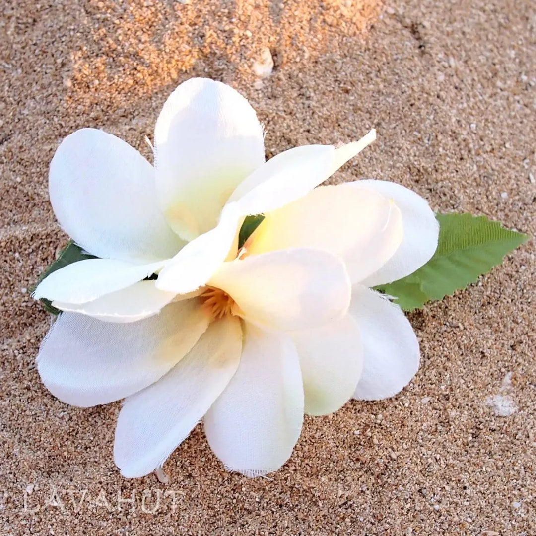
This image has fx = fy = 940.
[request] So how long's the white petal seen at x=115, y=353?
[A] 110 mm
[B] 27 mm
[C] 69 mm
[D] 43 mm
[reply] D
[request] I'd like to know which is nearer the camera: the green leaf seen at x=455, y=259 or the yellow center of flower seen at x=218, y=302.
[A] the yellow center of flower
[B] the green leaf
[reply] A
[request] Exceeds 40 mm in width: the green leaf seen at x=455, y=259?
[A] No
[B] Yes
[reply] A
